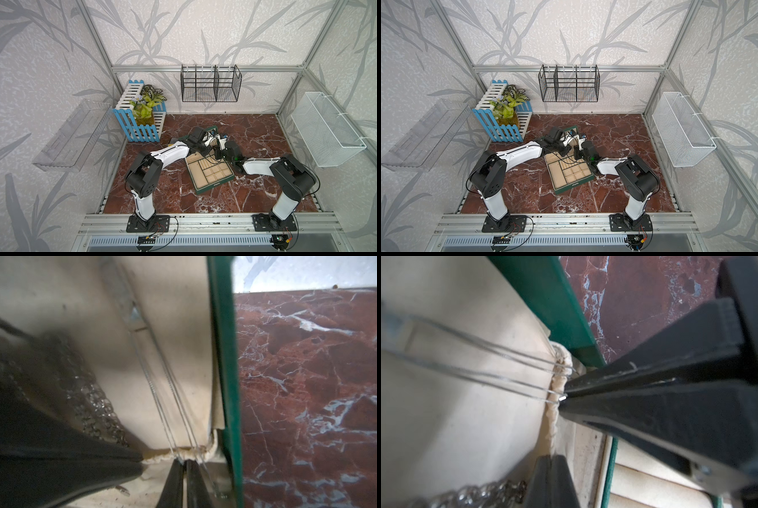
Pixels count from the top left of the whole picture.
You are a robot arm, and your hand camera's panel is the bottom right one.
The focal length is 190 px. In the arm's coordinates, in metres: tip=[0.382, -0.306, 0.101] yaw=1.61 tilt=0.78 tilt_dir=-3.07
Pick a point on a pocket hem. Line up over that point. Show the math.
Pocket hem: at (556, 421)
Where the gripper would land: (553, 445)
Gap right in the picture ≈ 0.003 m
Gap up in the picture ≈ 0.020 m
Picture right, in the arm's axes = (cos(yaw), sin(yaw)) = (cos(1.61), sin(1.61)) = (-0.039, 0.999)
Picture up, in the arm's axes = (-sin(yaw), cos(yaw)) = (-0.999, -0.039)
Move = gap right × picture right + gap up × picture up = 0.003 × (-0.039, 0.999) + 0.020 × (-0.999, -0.039) = (-0.020, 0.002) m
New position = tip + move = (0.382, -0.306) + (-0.020, 0.002) = (0.362, -0.304) m
Length of the move = √((-0.020)² + 0.002²) = 0.02010 m
Already lined up (within 0.02 m)? 0.02010 ≥ 0.02, so no
